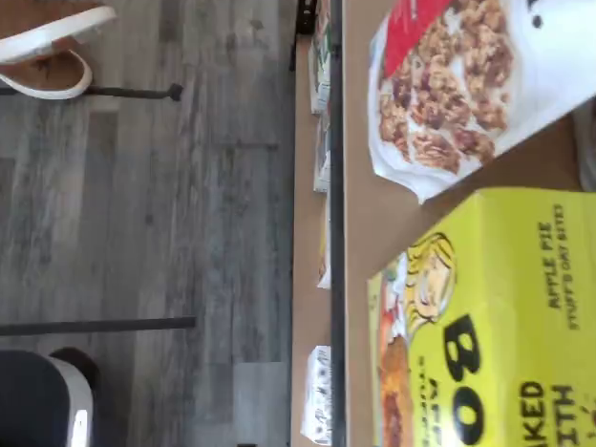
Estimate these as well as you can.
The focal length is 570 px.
distance camera pixel 67,208
[inches] Answer in a sentence. Seen from the camera, pixel 67,208 lies at a depth of 42.6 inches.
distance camera pixel 69,334
[inches] Answer in a sentence. Seen from the camera, pixel 69,334 lies at a depth of 39.8 inches.
distance camera pixel 6,319
[inches] Answer in a sentence. Seen from the camera, pixel 6,319 lies at a depth of 39.9 inches.
